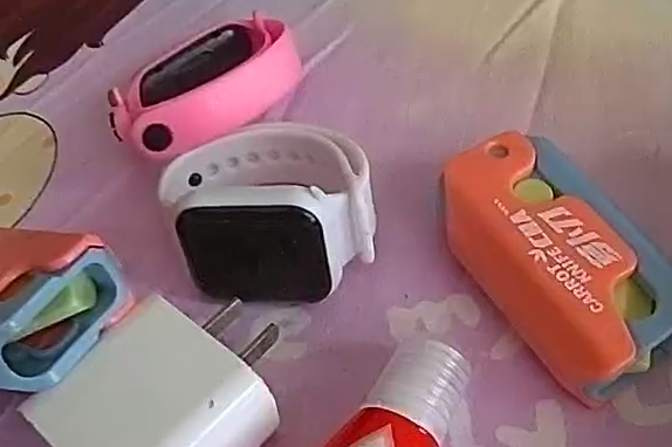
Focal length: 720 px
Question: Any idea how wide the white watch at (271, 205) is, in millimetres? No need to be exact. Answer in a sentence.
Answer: In reality, the white watch at (271, 205) is 49 mm wide.

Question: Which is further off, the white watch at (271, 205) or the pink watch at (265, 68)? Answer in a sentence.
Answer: Of the white watch at (271, 205) and the pink watch at (265, 68), the one with the larger depth is the pink watch.

